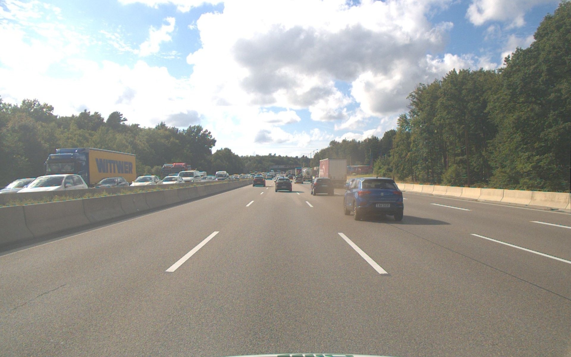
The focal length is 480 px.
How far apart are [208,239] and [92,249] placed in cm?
274

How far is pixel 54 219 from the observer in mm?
13086

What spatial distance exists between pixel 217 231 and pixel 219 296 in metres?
7.51

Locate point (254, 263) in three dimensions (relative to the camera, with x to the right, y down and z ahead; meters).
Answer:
(-0.64, 1.50, 8.60)

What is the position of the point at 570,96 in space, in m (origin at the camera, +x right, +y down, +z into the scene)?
(29.35, -7.88, 50.23)

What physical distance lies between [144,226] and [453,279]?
34.5 feet

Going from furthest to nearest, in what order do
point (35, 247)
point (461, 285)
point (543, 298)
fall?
point (35, 247)
point (461, 285)
point (543, 298)

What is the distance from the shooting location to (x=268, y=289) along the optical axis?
6.62 m

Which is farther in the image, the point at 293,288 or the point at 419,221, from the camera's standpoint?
the point at 419,221

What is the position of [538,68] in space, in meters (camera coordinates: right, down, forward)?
(28.35, -11.62, 54.75)

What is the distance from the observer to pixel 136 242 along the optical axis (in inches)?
446

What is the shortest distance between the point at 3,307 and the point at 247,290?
116 inches

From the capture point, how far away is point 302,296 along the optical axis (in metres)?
6.31

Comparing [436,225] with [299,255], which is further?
[436,225]

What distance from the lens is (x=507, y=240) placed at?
11.9 meters

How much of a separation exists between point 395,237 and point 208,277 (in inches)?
255

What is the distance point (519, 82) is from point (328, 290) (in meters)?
55.7

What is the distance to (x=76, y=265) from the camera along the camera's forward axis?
27.4ft

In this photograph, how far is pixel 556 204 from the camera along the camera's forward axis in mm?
24689

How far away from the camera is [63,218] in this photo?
13.6 metres

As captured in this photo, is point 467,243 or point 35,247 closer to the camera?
point 35,247

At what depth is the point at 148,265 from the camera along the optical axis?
8341 millimetres

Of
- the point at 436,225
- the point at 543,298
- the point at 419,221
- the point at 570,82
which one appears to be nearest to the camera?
the point at 543,298
